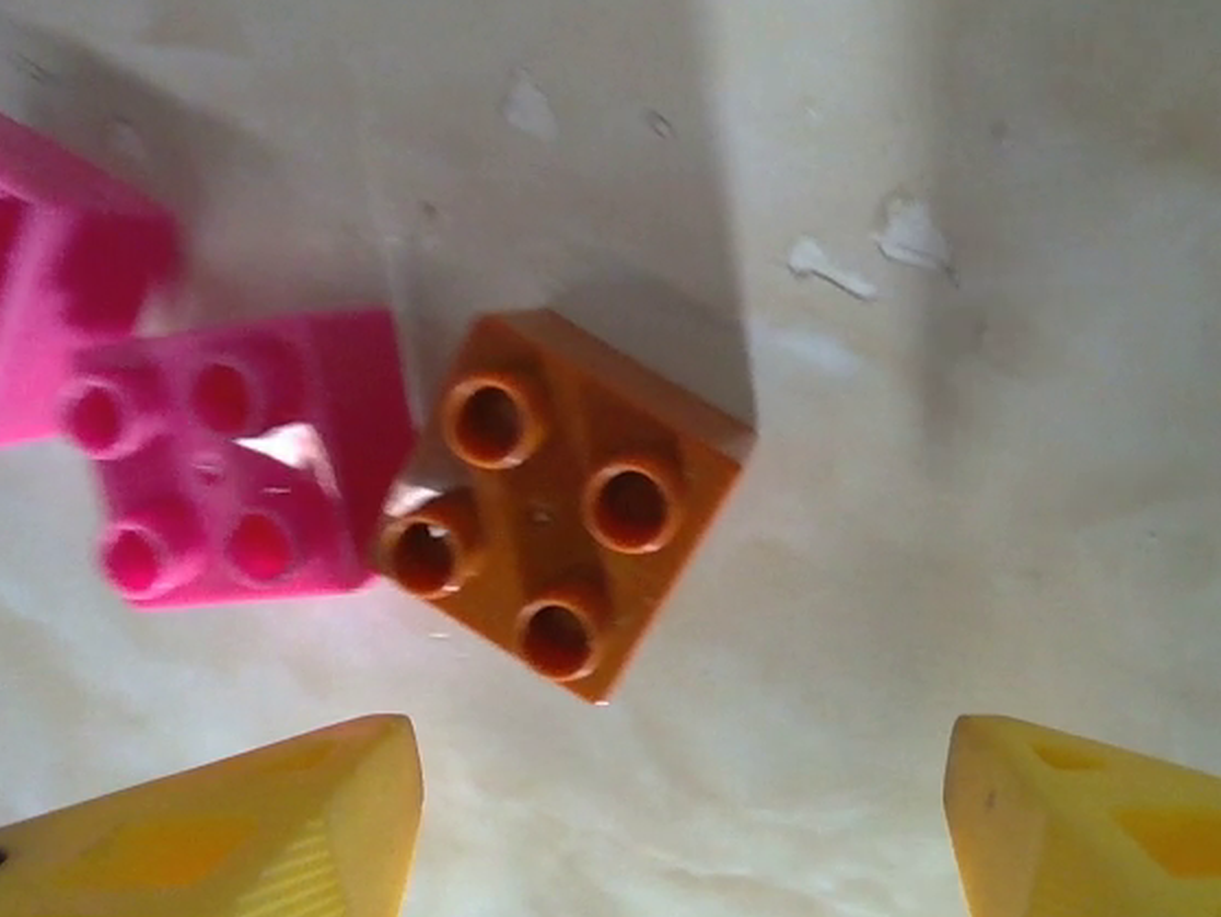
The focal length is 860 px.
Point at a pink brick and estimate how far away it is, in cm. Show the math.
Pixel: (248, 447)
Endpoints: (223, 329), (262, 597)
Apparent span = sqrt((262 - 223)^2 + (597 - 329)^2) = 271 px
Actual span ≈ 3.0 cm
Distance = focal length * actual span / apparent span = 860 * 3.0 / 271 = 9.5 cm
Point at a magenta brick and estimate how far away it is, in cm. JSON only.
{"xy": [77, 250], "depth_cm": 9.8}
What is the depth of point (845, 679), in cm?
10.6
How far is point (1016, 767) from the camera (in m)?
0.077
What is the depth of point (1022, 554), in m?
0.099
